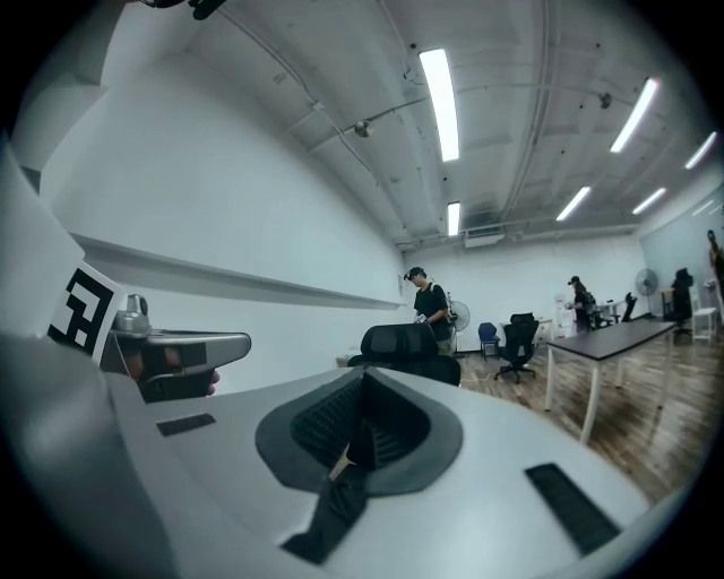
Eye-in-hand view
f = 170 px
- How far from the camera would you say the spot at x=434, y=169 is? Answer in feet.
= 6.8
- How far from the camera would you say the spot at x=347, y=330 is? Answer in feet.
= 6.9
- How far from the camera would you say the spot at x=358, y=198 is? Answer in feet.
= 8.5
- How far from the camera would you say the spot at x=341, y=273 is? Answer in feet.
= 6.3
- How far from the camera would you say the spot at x=484, y=239 is? Answer in feet.
= 11.2
- How far from the camera would you say the spot at x=342, y=189 is? Answer in feet.
= 7.1
